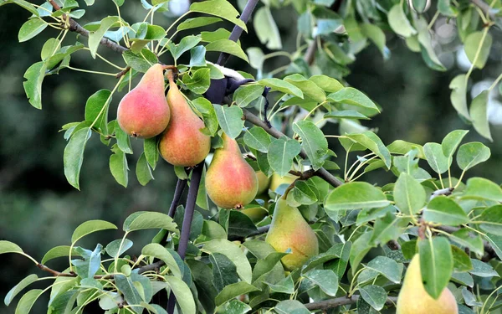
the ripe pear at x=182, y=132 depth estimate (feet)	4
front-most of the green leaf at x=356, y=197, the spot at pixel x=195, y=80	green leaf at x=356, y=197
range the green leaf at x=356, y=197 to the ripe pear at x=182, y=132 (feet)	1
